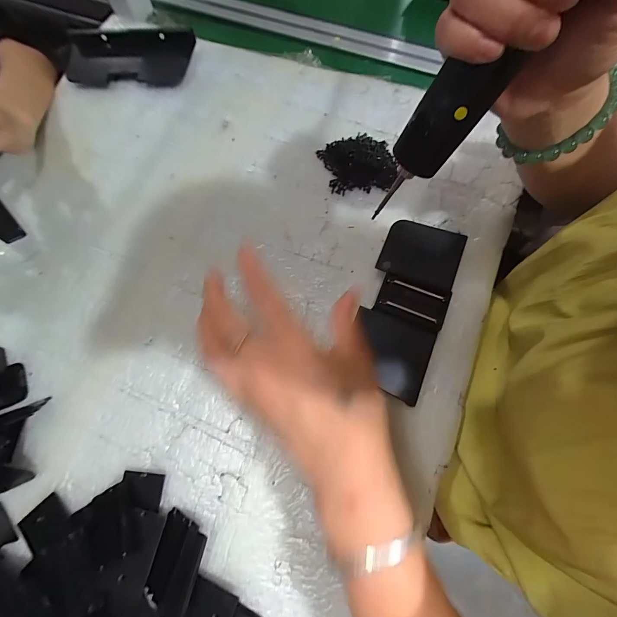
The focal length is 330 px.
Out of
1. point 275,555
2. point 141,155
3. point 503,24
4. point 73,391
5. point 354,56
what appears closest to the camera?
point 503,24

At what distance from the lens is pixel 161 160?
384 mm

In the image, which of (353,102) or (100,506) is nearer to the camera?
(100,506)

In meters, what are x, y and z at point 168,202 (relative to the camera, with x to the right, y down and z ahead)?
(-0.154, -0.117, 0.364)

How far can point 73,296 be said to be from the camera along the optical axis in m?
0.338

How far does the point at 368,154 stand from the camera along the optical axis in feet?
1.185

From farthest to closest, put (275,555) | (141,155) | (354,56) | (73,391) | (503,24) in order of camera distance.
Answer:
(354,56) → (141,155) → (73,391) → (275,555) → (503,24)

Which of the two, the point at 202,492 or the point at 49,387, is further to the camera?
the point at 49,387

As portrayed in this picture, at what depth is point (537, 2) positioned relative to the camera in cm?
13.5

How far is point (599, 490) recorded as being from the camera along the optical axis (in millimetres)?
158

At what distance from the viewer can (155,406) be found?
300 millimetres

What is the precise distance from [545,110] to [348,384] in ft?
0.638

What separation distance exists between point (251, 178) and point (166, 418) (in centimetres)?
26.4

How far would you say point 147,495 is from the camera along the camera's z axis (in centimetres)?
26.7

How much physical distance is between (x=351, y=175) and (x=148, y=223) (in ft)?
0.743

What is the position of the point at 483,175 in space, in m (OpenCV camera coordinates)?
(0.186, -0.142, 0.354)

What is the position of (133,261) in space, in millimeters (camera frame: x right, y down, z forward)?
(-184, -49, 347)

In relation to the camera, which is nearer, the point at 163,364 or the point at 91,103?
the point at 163,364

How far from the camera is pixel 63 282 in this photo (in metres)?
0.343

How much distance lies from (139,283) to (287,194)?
0.183m

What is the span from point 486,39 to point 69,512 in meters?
0.415

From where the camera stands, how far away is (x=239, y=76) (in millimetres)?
414

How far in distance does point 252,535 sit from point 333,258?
0.253 m
